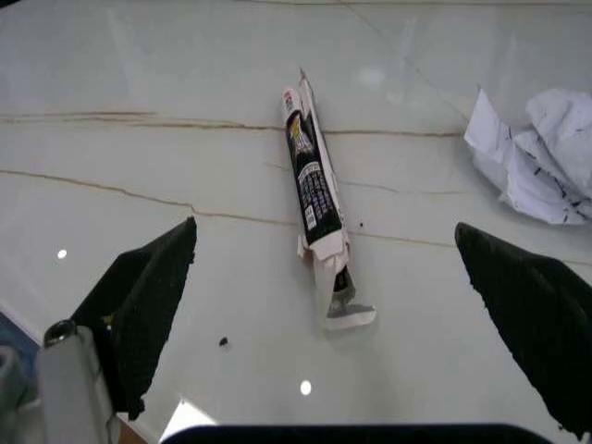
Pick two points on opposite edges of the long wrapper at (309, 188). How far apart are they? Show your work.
Physical size ≈ 18.6 cm
Endpoints: (282, 94), (349, 326)
Apparent size = √((349 − 282)² + (326 − 94)²) = 241 px
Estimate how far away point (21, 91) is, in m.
0.390
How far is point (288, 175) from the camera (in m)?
0.257
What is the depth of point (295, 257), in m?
0.208
